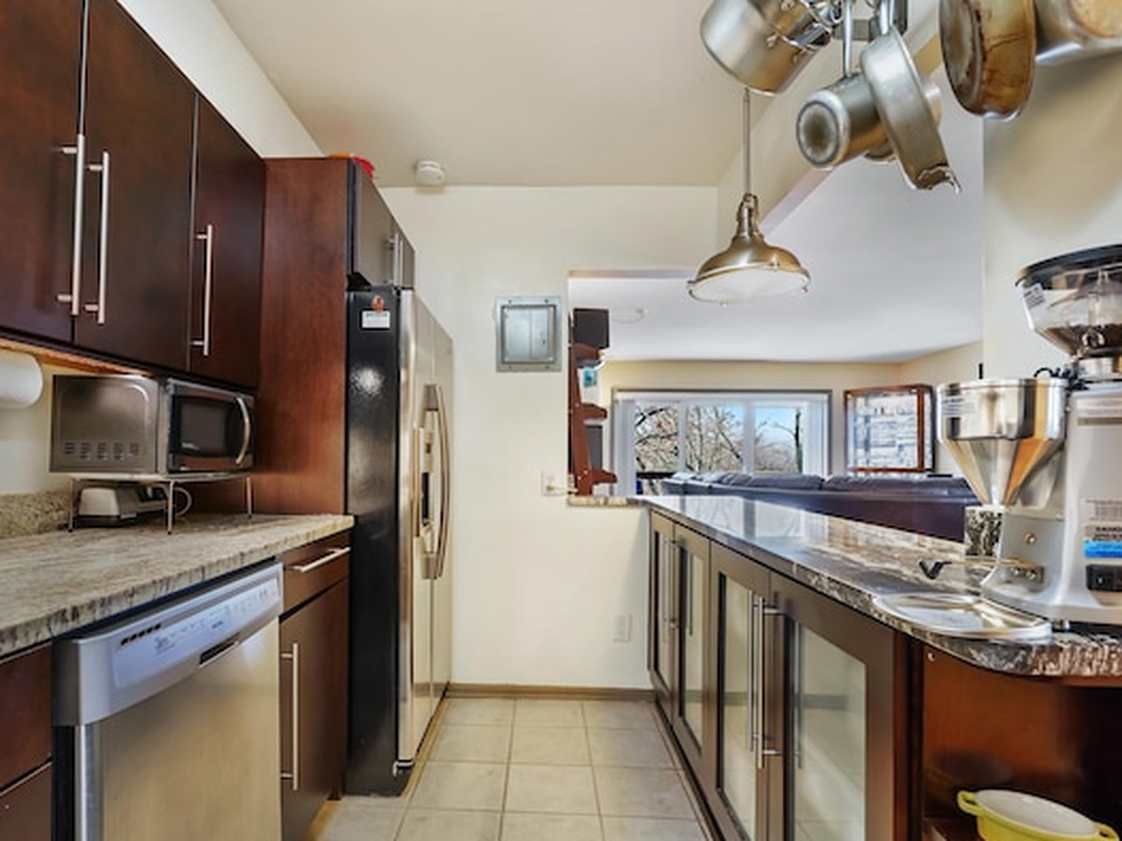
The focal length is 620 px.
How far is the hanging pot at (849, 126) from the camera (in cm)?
149.5
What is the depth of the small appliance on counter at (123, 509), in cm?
167.6
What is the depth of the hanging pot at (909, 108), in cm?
125.5
